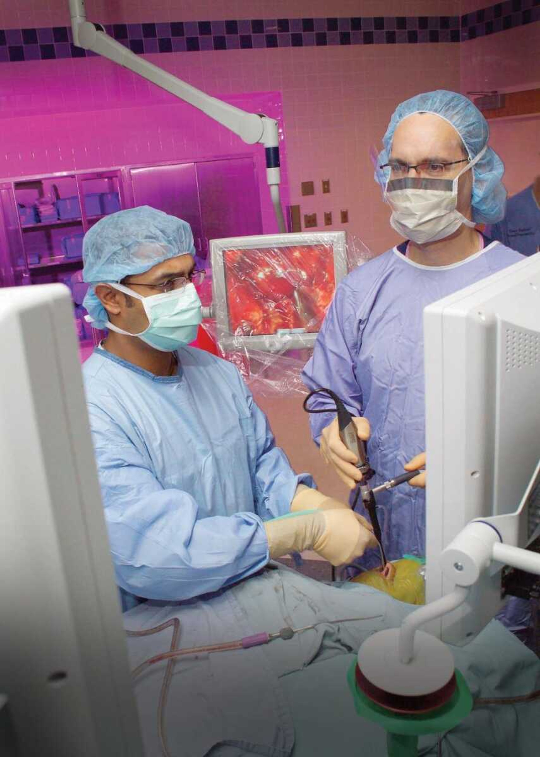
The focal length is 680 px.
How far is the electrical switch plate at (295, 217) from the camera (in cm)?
452.7
